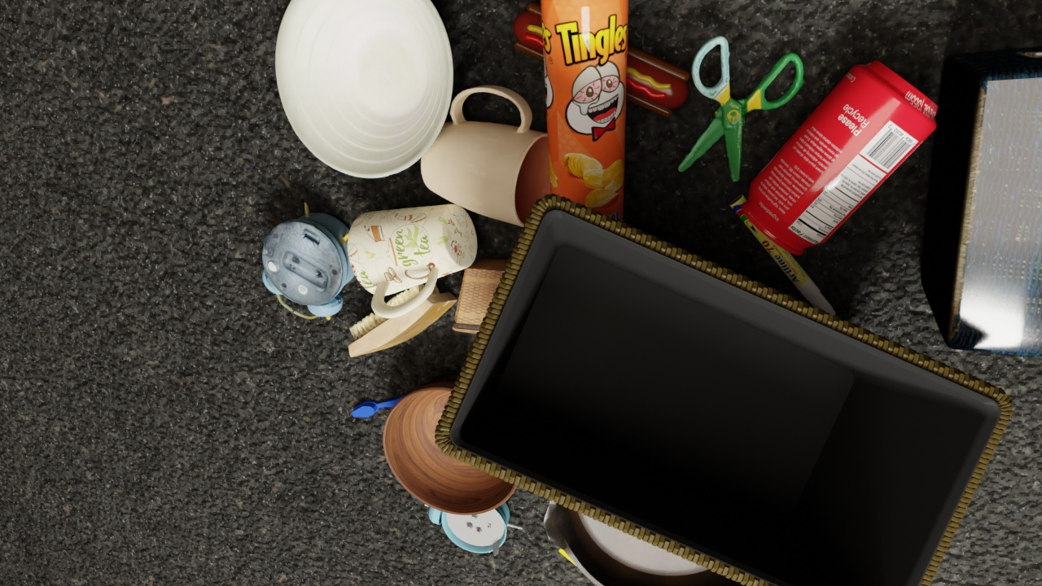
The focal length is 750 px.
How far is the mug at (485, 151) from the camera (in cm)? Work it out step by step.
Edges: (440, 132), (550, 191)
True size ≈ 10.8 cm
Size in the image = sqrt((550 - 440)^2 + (191 - 132)^2) = 125 px
Depth = focal length * true size / size in the image = 750 * 10.8 / 125 = 64.8 cm
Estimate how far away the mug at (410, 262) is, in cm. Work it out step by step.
Edges: (347, 254), (476, 254)
True size ≈ 11.8 cm
Size in the image = 476 - 347 = 129 px
Depth = focal length * true size / size in the image = 750 * 11.8 / 129 = 68.6 cm
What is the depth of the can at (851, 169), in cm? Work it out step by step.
Edges: (909, 82), (771, 239)
True size ≈ 16.1 cm
Size in the image = sqrt((909 - 771)^2 + (239 - 82)^2) = 209 px
Depth = focal length * true size / size in the image = 750 * 16.1 / 209 = 57.8 cm
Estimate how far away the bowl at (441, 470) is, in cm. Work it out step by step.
Edges: (403, 396), (478, 513)
True size ≈ 14.4 cm
Size in the image = sqrt((478 - 403)^2 + (513 - 396)^2) = 139 px
Depth = focal length * true size / size in the image = 750 * 14.4 / 139 = 77.7 cm
